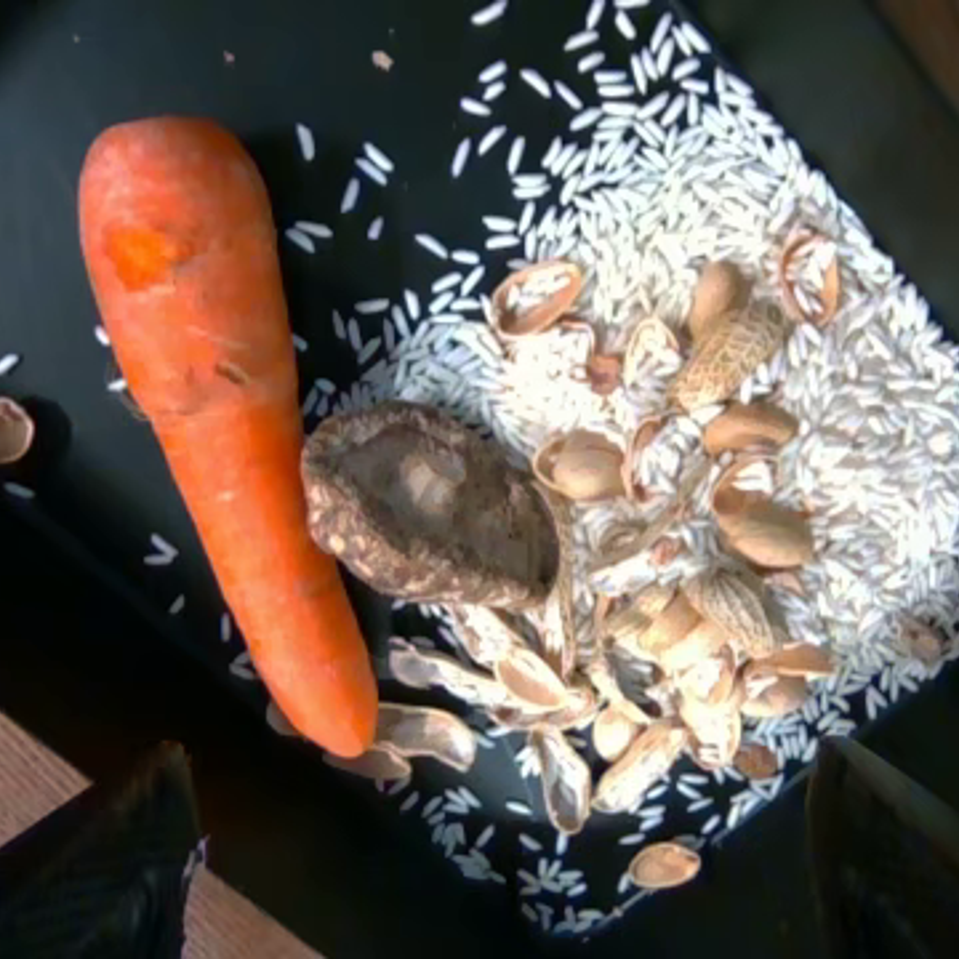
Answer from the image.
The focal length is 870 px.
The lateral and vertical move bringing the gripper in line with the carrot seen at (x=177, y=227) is 53 mm left and 47 mm up.
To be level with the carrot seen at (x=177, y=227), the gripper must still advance 74 mm.
